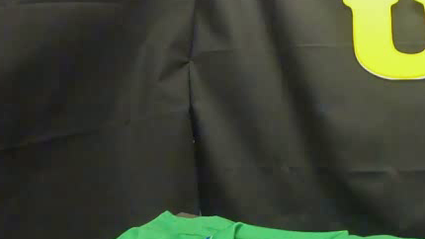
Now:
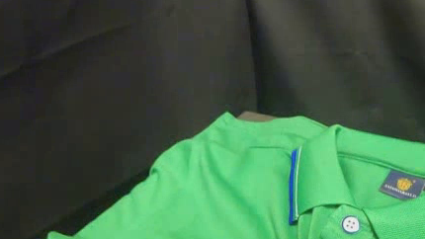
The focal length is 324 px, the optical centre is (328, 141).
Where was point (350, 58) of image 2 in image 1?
[277, 170]
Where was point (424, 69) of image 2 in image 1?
[341, 177]
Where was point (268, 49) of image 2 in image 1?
[207, 161]
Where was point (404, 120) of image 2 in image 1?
[328, 223]
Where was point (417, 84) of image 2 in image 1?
[336, 190]
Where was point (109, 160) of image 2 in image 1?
out of view
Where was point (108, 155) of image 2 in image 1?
[70, 238]
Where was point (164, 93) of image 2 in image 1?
[119, 192]
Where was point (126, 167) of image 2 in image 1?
out of view
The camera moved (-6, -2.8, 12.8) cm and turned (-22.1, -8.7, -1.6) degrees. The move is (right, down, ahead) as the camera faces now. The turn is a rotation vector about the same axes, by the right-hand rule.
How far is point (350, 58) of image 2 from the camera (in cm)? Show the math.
Match in image 1: (277, 170)
Lens distortion: too large to triangulate
Depth by eye ≈ 79.9 cm
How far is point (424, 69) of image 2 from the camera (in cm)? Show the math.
Match in image 1: (341, 177)
Lens distortion: too large to triangulate
Depth by eye ≈ 77.0 cm
